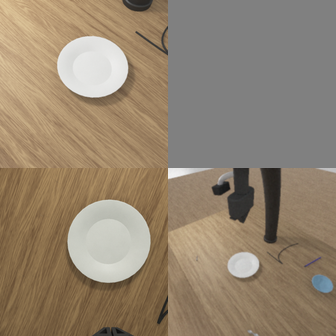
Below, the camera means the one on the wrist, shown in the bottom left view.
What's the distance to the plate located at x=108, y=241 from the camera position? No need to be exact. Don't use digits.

forty-one centimetres

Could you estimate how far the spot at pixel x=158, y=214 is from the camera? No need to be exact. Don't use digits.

forty centimetres

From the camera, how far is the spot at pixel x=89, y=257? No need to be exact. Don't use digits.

forty-one centimetres

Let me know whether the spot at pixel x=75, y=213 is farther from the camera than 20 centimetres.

yes

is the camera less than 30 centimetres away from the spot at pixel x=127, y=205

no

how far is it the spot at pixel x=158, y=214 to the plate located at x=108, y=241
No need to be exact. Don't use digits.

twelve centimetres

